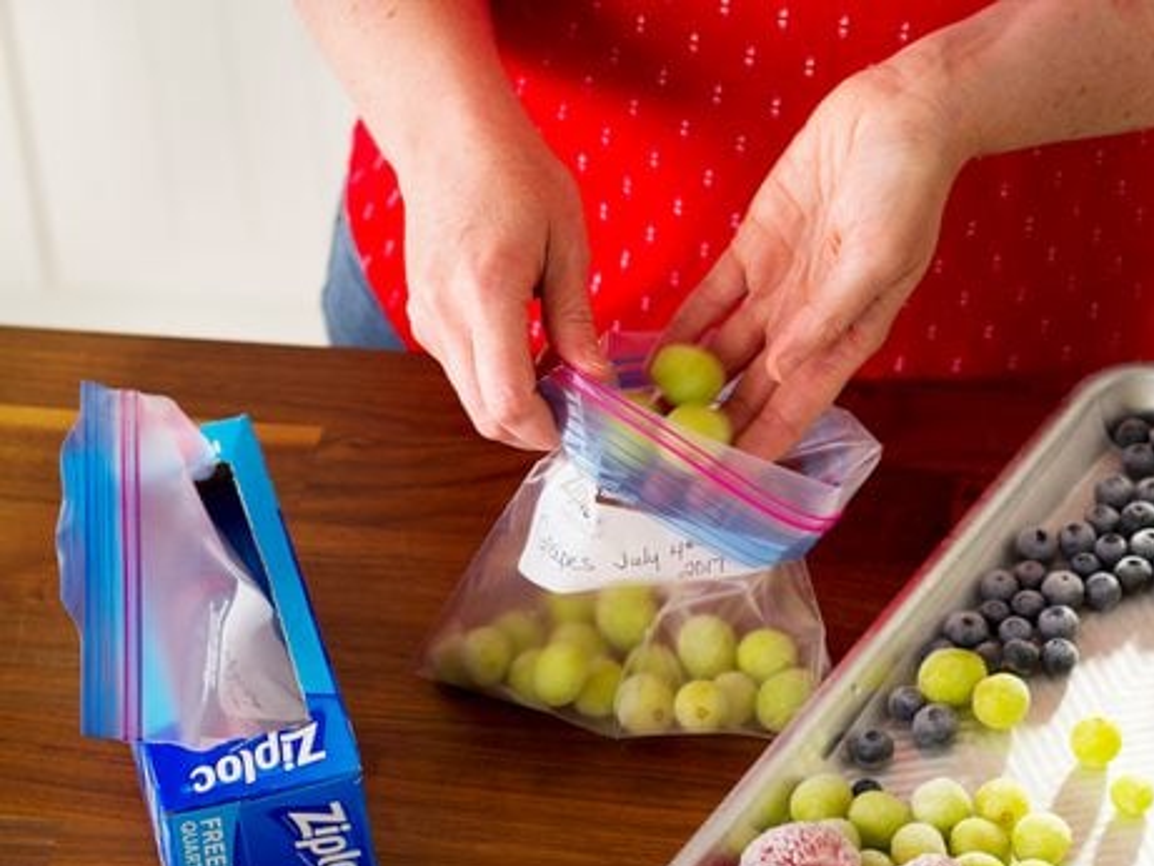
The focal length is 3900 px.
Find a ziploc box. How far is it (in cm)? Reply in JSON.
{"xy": [274, 784], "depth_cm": 126.4}
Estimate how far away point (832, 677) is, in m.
1.373
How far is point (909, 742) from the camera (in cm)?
137.9
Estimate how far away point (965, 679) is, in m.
1.384
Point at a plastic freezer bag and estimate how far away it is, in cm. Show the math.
Location: (652, 571)
Opposite edges: (426, 672), (877, 456)
Apparent size = sqrt((877 - 426)^2 + (672 - 456)^2) = 500 px
Real size: about 17.7 cm
Distance from the camera = focal length * real size / apparent size = 3900 * 17.7 / 500 = 138.1 cm
